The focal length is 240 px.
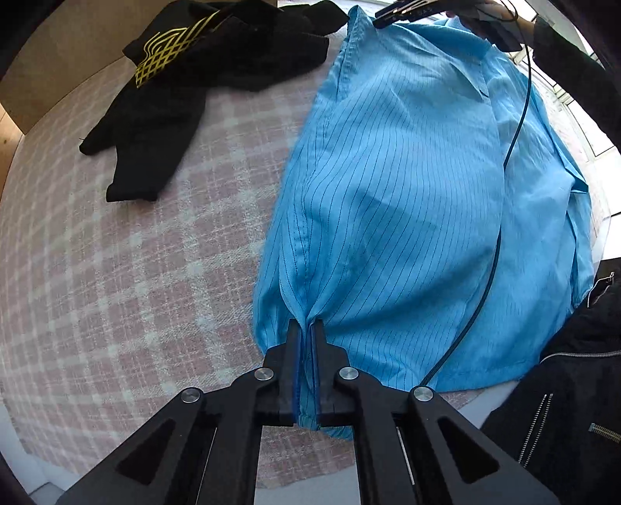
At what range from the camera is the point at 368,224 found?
5.34 inches

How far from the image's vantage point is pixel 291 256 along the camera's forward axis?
0.127 meters

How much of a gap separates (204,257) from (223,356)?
0.236 feet

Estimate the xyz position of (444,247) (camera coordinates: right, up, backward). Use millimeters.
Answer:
(91, 10, -139)

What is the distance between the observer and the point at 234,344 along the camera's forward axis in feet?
0.506

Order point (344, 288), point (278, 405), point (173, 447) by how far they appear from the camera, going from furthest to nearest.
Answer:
1. point (344, 288)
2. point (278, 405)
3. point (173, 447)

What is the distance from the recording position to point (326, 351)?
0.304 feet

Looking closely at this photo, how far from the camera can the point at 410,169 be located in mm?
149

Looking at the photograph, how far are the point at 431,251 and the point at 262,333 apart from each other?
0.116 meters

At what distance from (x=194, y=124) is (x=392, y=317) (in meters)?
0.229

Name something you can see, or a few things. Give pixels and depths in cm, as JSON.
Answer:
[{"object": "checked desk", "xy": [136, 272], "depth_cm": 15.4}]

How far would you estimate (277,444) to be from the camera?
141 millimetres

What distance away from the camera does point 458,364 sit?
0.150 meters

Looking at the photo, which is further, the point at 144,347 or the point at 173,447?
the point at 144,347

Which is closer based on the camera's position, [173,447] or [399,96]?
[173,447]

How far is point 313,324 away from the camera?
0.112m

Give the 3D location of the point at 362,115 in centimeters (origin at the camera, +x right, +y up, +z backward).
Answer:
(4.4, 11.8, -16.2)

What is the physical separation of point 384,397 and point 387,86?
236 millimetres
